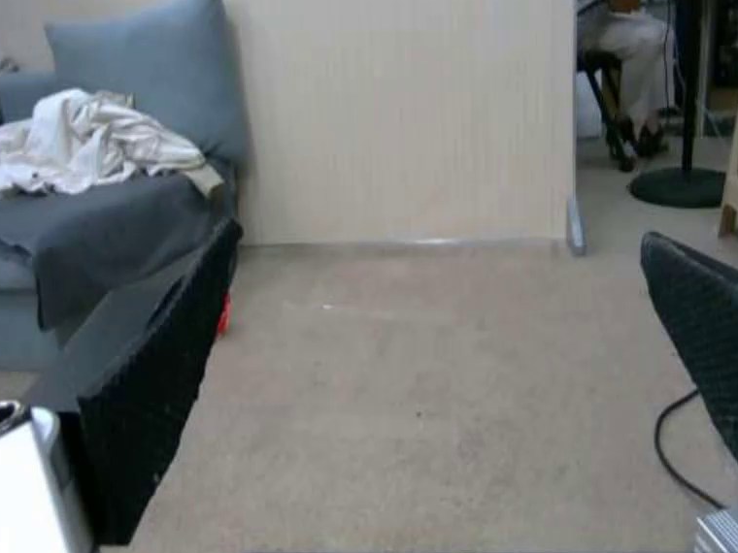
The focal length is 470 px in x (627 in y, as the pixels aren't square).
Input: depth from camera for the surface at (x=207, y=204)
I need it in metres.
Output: 1.49 metres
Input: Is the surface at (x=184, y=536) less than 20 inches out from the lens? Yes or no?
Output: no
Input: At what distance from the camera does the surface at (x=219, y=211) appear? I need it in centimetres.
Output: 156 centimetres
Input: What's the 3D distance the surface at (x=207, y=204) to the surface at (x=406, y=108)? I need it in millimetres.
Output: 652 millimetres
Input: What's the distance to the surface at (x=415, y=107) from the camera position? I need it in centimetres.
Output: 147 centimetres
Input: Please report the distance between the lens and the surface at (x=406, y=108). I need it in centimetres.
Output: 147 centimetres
